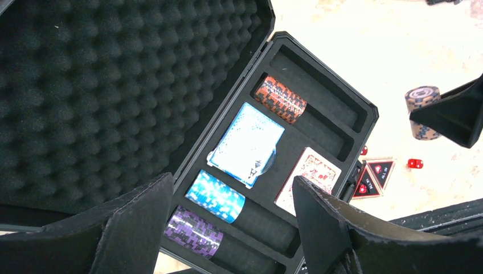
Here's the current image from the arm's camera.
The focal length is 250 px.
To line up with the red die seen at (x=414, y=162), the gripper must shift right.
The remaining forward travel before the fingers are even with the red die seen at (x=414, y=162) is 7 inches.
